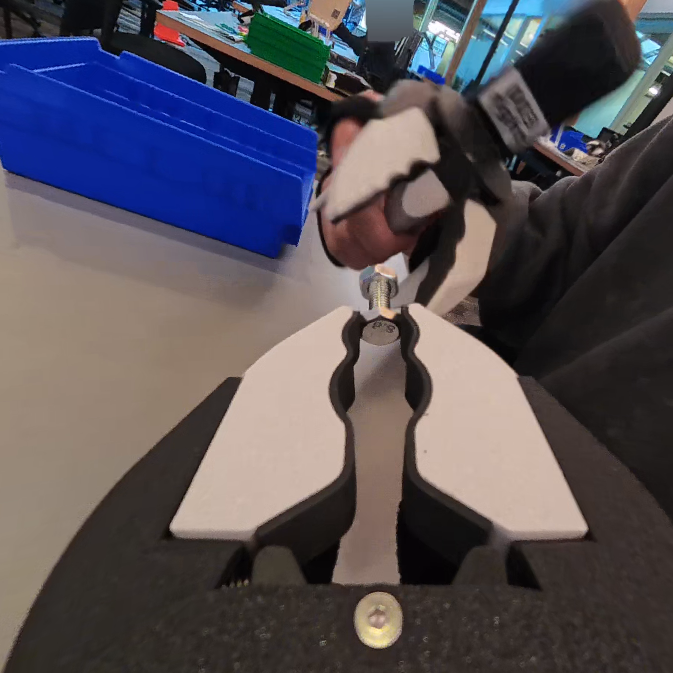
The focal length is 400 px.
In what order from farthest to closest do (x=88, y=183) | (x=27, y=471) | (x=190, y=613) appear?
1. (x=88, y=183)
2. (x=27, y=471)
3. (x=190, y=613)

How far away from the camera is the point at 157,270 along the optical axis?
1.286 ft

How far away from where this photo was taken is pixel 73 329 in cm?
30.9

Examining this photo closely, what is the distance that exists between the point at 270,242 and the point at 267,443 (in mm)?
403

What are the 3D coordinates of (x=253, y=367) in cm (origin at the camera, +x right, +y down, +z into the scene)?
(-1.9, 0.8, 10.0)

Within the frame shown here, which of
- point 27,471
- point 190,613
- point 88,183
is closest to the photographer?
point 190,613

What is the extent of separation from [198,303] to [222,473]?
321 mm

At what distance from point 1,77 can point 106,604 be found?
18.30 inches

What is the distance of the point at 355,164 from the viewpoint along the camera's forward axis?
0.162 m

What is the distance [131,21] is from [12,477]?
221.71 inches

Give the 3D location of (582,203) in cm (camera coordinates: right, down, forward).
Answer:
(25.1, -13.5, 38.3)

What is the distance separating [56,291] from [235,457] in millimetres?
324

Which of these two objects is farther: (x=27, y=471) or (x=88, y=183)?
(x=88, y=183)

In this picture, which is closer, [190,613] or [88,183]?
[190,613]

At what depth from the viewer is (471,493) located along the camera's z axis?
0.215 feet

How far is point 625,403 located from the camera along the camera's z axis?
266 mm

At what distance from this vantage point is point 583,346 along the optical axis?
12.64 inches

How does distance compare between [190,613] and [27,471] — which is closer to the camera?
[190,613]

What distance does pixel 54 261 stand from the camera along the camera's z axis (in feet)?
1.173

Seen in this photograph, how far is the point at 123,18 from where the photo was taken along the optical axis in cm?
441.8

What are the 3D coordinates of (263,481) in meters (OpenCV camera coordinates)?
(-0.012, 0.025, 0.072)

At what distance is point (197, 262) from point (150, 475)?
37.5cm

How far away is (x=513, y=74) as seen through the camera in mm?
209
